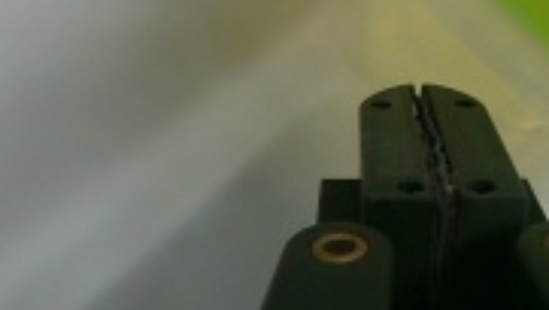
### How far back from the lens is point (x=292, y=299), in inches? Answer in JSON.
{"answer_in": 2.5}

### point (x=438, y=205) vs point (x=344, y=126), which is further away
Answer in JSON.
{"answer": "point (x=344, y=126)"}

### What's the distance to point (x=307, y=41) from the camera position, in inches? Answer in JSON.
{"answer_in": 5.4}

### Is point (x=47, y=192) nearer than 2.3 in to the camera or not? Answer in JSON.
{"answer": false}

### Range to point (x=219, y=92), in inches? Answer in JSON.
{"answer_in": 5.1}

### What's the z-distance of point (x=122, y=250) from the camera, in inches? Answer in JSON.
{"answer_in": 4.6}

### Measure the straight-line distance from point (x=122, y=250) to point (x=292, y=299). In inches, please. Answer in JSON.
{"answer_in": 2.4}

